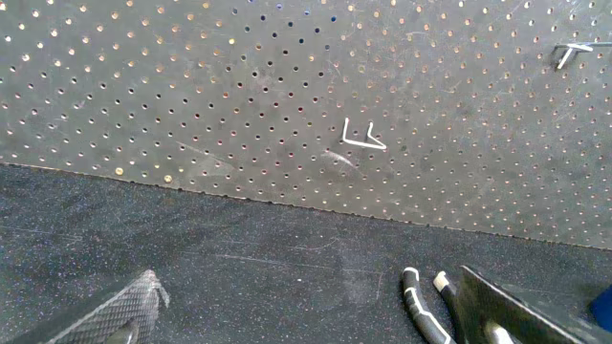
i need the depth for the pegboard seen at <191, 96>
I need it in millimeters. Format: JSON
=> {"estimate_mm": 312}
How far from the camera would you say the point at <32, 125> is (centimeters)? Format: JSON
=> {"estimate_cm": 31.4}
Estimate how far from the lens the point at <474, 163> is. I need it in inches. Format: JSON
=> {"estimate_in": 14.3}
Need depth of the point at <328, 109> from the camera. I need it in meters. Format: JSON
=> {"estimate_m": 0.324}
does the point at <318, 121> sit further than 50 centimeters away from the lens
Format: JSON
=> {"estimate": false}
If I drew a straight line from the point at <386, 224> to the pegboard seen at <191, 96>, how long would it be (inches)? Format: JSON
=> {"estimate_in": 10.7}
